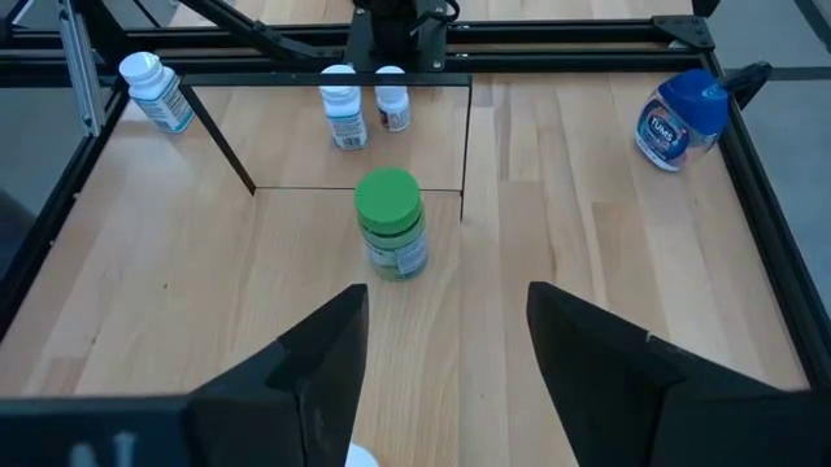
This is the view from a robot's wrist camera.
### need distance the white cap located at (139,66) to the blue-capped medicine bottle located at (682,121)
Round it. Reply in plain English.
The Euclidean distance from the white cap located at (139,66) to the blue-capped medicine bottle located at (682,121) measures 22 in.

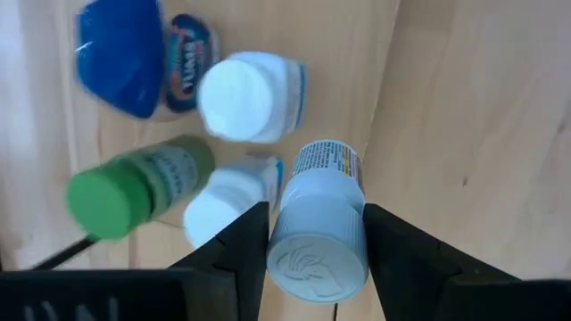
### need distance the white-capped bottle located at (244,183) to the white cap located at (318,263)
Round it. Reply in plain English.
The Euclidean distance from the white-capped bottle located at (244,183) to the white cap located at (318,263) measures 4 in.

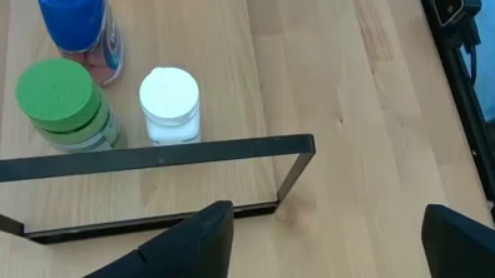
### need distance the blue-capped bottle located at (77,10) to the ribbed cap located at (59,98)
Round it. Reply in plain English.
The Euclidean distance from the blue-capped bottle located at (77,10) to the ribbed cap located at (59,98) measures 3 in.

